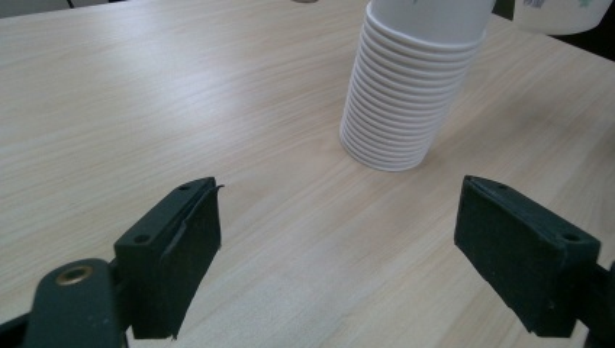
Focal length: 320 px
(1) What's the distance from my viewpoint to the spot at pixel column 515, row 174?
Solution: From the lens, the spot at pixel column 515, row 174 is about 25.6 centimetres away.
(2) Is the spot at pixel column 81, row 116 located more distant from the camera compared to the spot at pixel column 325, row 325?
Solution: yep
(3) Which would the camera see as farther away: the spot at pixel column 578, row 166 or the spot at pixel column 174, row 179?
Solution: Between the spot at pixel column 578, row 166 and the spot at pixel column 174, row 179, the more distant from the lens is the spot at pixel column 578, row 166.
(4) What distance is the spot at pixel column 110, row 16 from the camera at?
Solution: The range from the camera to the spot at pixel column 110, row 16 is 36.9 centimetres.
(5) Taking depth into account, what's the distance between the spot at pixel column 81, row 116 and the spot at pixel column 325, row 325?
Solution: Straight-line distance, the spot at pixel column 81, row 116 to the spot at pixel column 325, row 325: 24.2 centimetres.
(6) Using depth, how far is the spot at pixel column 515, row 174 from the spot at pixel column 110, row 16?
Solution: From the spot at pixel column 515, row 174 to the spot at pixel column 110, row 16 it is 45.8 centimetres.
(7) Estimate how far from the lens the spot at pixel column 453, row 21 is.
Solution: Looking through the camera, the spot at pixel column 453, row 21 is about 16.2 centimetres away.
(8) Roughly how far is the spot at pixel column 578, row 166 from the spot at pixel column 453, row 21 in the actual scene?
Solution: The spot at pixel column 578, row 166 and the spot at pixel column 453, row 21 are 20.8 centimetres apart.
